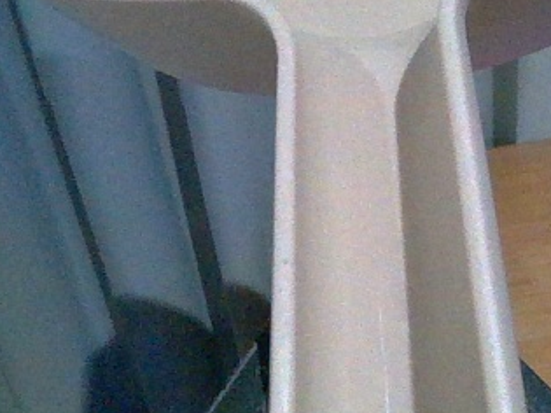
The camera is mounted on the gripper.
Depth reading at the surface at (298, 331)?

Roughly 3.2 inches.

How far from the camera would you say the surface at (397, 205) is?

Roughly 4.3 inches.

Find the distance between the surface at (354, 349) and the surface at (37, 49).

Roughly 27.2 inches.

Judging by depth only, is the surface at (191, 294) nearer to the viewer than the surface at (37, 49)? True or false?

False.

How far does the camera sit from the surface at (350, 7)?

Roughly 7.3 inches.

Which sits in front relative to the camera, the surface at (354, 349) or the surface at (198, 280)?

The surface at (354, 349).

How far off is the surface at (198, 280) from the surface at (191, 294)?

Roughly 0.8 inches.

